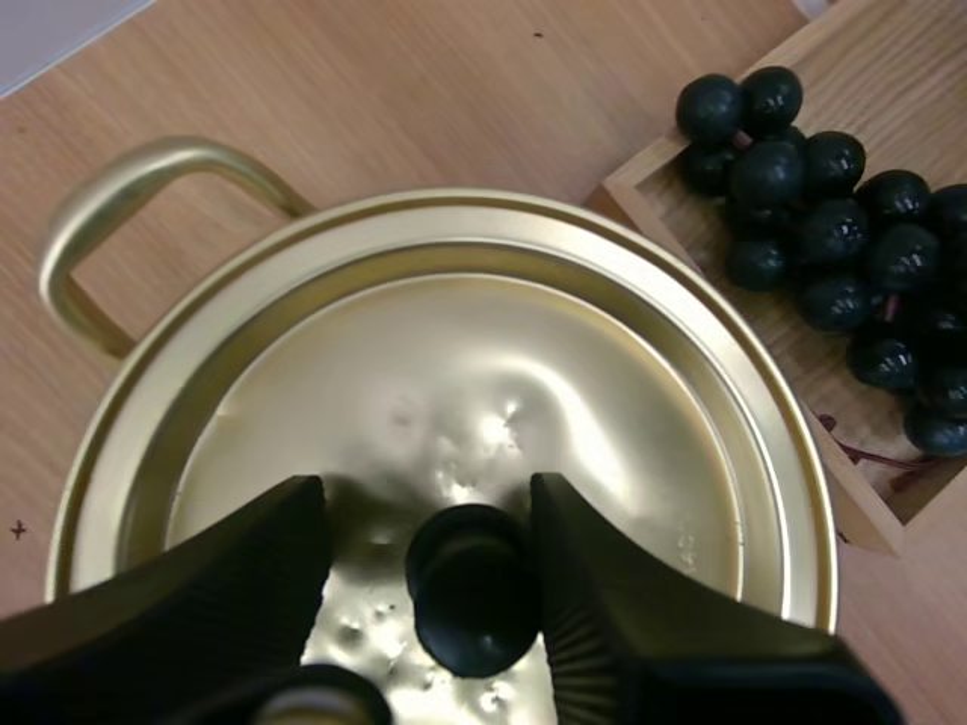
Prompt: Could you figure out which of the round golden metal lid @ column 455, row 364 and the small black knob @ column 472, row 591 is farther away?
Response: The round golden metal lid.

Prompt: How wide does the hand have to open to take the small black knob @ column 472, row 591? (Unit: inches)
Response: Approx. 1 in.

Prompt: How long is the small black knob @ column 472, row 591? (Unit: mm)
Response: Approx. 33 mm.

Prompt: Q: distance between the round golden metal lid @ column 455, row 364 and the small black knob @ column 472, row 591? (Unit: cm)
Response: Approx. 5 cm.

